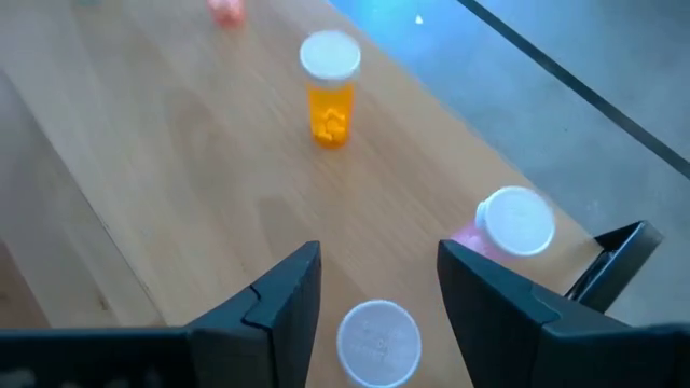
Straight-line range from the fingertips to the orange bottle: 0.080 m.
